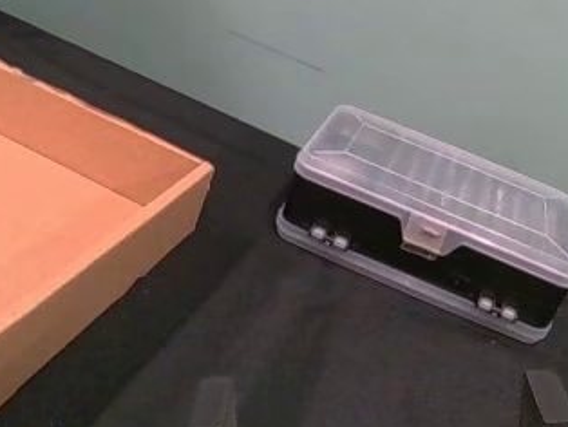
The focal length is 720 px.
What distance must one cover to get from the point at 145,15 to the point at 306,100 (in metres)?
0.209

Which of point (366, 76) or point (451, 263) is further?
point (366, 76)

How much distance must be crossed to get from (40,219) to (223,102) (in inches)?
18.99

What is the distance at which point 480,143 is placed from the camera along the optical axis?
707 mm

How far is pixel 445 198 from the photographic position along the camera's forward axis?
0.375 meters

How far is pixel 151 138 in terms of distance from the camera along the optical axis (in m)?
0.358

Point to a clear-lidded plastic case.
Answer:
(435,219)

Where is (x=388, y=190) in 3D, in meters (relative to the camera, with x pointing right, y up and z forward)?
(0.053, 0.012, 0.362)

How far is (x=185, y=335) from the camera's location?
0.311 m

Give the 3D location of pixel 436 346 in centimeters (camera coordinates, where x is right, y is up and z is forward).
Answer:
(7.5, -6.5, 35.2)

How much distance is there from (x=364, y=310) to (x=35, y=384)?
0.519ft

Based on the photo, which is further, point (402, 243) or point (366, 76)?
point (366, 76)

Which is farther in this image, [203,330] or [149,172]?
[149,172]

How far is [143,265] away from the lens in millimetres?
329

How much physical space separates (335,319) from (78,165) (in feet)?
0.514

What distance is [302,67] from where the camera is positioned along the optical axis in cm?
74.7

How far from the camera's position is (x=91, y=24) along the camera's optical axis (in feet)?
2.721

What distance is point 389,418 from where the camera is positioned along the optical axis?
1.001 ft
